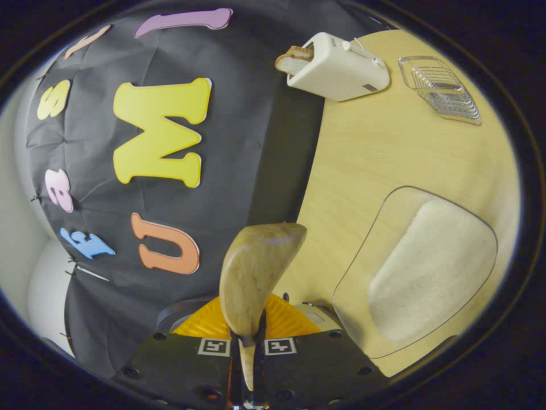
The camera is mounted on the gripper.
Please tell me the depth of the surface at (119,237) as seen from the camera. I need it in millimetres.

About 586 millimetres

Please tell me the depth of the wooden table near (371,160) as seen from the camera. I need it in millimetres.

About 383 millimetres

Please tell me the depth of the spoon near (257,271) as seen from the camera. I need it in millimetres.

About 80 millimetres

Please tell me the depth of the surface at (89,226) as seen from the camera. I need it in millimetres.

About 527 millimetres

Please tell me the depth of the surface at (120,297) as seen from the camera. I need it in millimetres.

About 661 millimetres

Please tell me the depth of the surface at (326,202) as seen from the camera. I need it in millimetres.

About 537 millimetres

